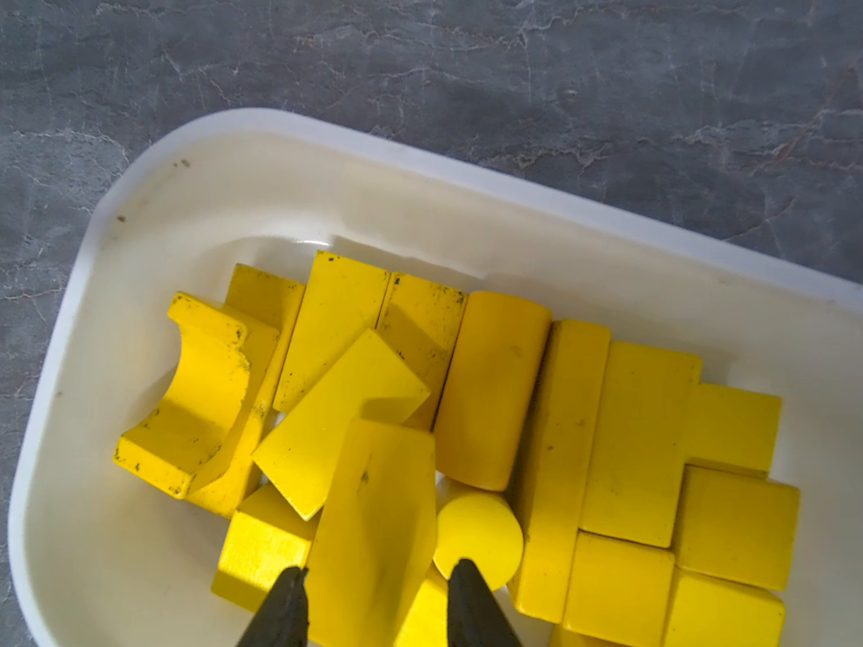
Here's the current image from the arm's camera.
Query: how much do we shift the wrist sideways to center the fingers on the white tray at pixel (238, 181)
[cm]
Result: Left 4.6 cm
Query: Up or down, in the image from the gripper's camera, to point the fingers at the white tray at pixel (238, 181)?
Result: Up
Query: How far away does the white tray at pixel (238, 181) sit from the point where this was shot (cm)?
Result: 13.9 cm
